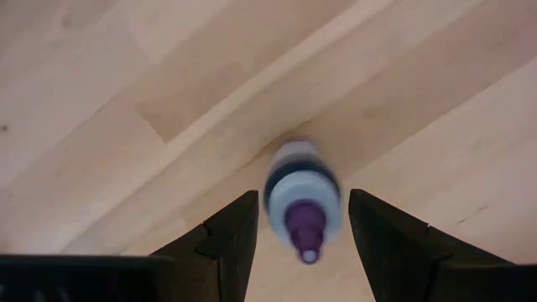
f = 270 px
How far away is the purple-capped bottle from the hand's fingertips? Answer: about 1.5 centimeters
